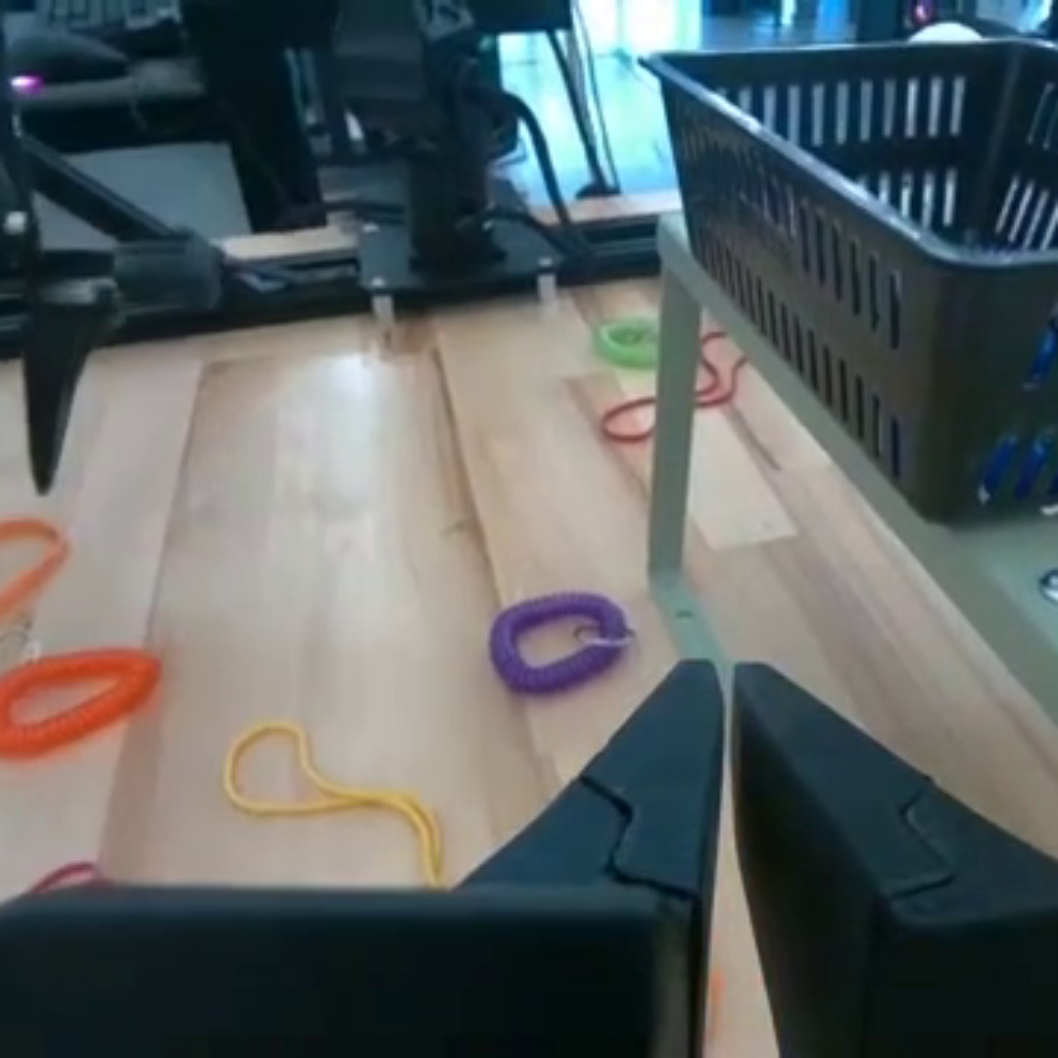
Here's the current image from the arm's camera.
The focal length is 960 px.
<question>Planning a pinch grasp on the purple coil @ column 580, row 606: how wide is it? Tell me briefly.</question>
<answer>2.1 in, roughly.</answer>
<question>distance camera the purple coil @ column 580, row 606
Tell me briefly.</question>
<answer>About 14.8 in from the camera.</answer>
